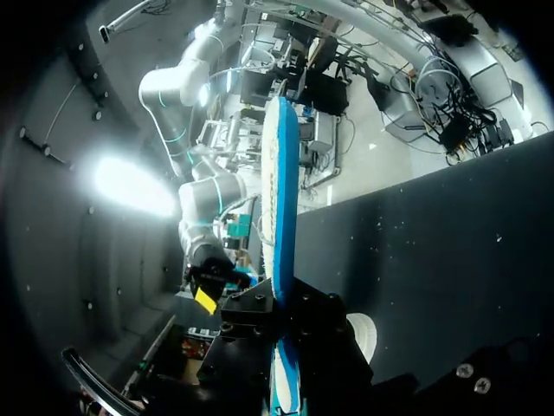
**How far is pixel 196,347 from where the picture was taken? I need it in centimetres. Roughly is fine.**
297 centimetres

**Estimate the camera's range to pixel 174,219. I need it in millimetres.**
4366 millimetres

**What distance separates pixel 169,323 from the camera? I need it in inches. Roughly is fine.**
141 inches

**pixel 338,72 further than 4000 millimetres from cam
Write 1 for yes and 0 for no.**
0

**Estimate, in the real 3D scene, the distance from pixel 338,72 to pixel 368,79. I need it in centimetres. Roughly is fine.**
164 centimetres

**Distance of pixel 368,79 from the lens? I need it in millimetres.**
690 millimetres

